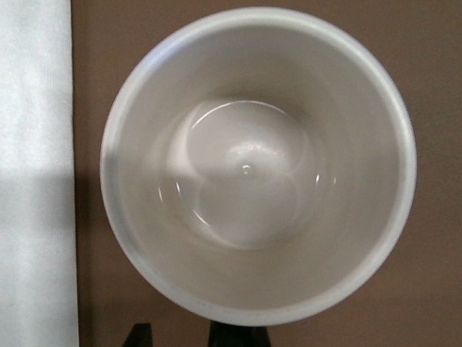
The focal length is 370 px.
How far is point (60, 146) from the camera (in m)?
0.196
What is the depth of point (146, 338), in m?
0.153
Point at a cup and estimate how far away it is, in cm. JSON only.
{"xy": [257, 163], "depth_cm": 19.2}
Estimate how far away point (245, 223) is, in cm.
19.5
